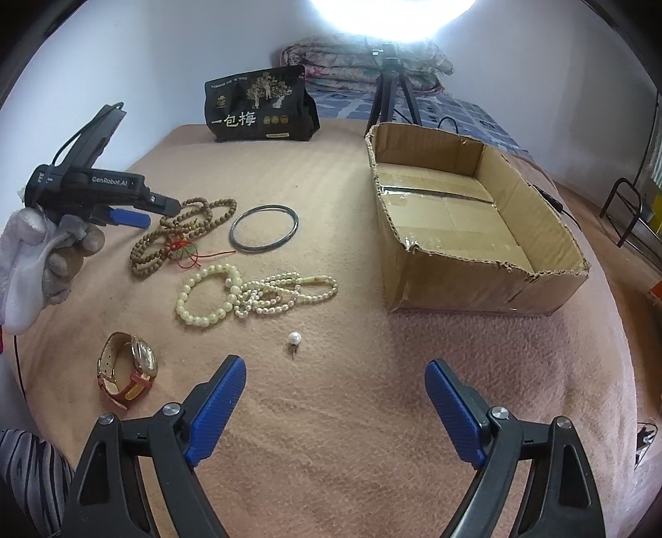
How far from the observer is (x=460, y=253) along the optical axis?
0.672 feet

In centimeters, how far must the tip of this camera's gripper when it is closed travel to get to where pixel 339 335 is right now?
4.0

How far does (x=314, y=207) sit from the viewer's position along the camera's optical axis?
10.23 inches

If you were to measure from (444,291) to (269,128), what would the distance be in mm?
431

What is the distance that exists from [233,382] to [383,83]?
40.3 centimetres

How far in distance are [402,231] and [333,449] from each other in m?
0.186

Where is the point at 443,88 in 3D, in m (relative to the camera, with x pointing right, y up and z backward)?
(0.466, 0.839, -0.753)

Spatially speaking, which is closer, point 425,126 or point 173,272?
point 173,272

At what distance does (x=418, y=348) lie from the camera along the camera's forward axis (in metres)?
0.161

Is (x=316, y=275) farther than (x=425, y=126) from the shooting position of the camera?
No

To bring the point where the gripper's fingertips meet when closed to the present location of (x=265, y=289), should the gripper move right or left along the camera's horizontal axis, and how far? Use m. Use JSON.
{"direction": "left", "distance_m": 0.052}

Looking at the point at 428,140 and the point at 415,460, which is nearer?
the point at 415,460

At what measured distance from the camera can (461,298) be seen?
147 millimetres

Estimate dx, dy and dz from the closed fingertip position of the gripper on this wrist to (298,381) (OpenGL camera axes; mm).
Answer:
(-22, -22, -20)

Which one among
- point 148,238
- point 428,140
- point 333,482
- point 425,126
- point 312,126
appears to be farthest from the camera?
point 425,126

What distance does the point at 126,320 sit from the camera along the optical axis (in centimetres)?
17.7

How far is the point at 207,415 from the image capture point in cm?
7.1

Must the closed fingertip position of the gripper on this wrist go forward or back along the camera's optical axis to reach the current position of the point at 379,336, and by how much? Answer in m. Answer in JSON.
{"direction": "forward", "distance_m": 0.038}

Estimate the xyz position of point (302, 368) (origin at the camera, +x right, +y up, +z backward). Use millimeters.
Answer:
(-19, -51, -155)

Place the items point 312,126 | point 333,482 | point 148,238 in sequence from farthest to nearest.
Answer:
point 312,126, point 148,238, point 333,482

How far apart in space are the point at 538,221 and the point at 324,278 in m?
0.220

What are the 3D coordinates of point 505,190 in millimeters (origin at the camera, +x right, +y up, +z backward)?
(208, 117, -239)

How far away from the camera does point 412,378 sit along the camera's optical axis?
148 millimetres

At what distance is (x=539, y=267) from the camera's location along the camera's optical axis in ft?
0.602

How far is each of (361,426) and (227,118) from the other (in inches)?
21.59

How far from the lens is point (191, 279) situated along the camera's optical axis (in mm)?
199

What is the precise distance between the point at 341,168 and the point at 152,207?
242mm
